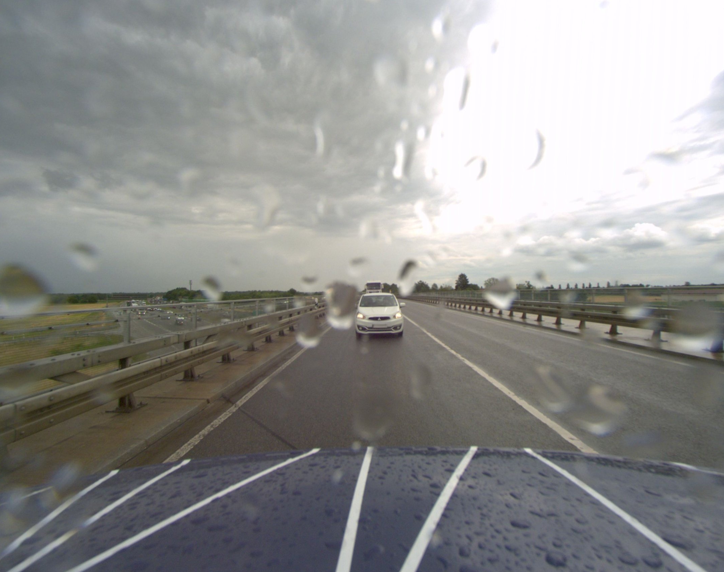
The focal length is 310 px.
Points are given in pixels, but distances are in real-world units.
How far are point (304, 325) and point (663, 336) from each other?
40.2 feet

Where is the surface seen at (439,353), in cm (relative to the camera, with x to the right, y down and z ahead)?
(202, 175, 779)

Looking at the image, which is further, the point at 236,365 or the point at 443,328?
the point at 443,328

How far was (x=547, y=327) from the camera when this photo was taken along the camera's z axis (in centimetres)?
1113

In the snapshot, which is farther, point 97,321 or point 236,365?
point 236,365

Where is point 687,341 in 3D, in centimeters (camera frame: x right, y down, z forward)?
(693, 117, 625)

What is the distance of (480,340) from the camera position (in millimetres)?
9674

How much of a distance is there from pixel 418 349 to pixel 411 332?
3.26m

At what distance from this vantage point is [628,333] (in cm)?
926

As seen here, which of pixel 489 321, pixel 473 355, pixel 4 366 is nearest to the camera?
pixel 473 355

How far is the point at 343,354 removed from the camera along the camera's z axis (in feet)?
26.8

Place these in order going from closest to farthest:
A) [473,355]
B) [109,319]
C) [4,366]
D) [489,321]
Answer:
[109,319]
[473,355]
[489,321]
[4,366]

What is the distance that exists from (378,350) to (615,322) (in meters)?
6.57

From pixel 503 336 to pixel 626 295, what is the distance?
648 centimetres

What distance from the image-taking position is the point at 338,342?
401 inches

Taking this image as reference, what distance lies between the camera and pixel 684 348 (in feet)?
22.7

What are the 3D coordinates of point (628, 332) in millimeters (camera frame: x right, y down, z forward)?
(7052, 1226, 7843)

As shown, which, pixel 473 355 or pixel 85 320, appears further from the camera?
pixel 473 355

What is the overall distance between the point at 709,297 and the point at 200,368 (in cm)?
1374

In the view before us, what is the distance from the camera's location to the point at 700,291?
361 inches

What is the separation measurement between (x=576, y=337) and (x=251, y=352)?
946 cm

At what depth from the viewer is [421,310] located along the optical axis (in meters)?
24.8

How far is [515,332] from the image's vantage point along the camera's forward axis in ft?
36.1
